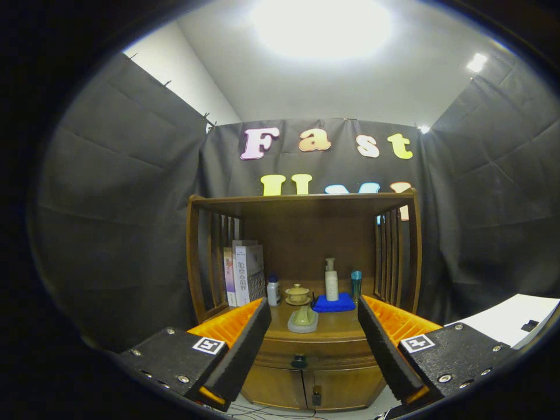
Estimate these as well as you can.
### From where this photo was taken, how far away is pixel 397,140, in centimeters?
126.0 centimeters

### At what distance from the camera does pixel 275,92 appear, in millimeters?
2148 millimeters

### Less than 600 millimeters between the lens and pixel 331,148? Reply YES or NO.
NO

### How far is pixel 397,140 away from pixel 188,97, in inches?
82.5 inches

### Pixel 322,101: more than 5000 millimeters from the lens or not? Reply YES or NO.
NO

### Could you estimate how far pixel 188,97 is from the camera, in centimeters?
150.2 centimeters

